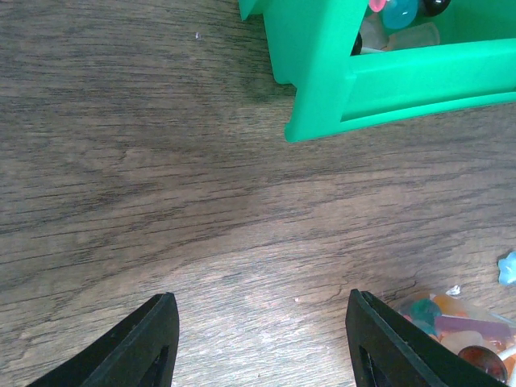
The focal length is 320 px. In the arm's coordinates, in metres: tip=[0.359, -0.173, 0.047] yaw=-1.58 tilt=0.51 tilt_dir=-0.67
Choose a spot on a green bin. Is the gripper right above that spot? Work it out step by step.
Green bin: at (347, 93)
Going straight down, the gripper lands at: (233, 276)
Gap right in the image ≈ 0.023 m
Gap up in the image ≈ 0.064 m
Image right, in the arm's axes = (cos(yaw), sin(yaw)) = (cos(-1.58), sin(-1.58)) = (-0.009, -1.000)
Image up, in the arm's axes = (-sin(yaw), cos(yaw)) = (1.000, -0.009)
Move = gap right * image right + gap up * image up = 0.023 * (-0.009, -1.000) + 0.064 * (1.000, -0.009) = (0.064, -0.024) m
Target = tip + move = (0.359, -0.173) + (0.064, -0.024) = (0.423, -0.197) m
Length of the move = sqrt(0.064^2 + (-0.024)^2) = 0.068 m
Lined up (within 0.02 m)? 0.068 >= 0.02, so no
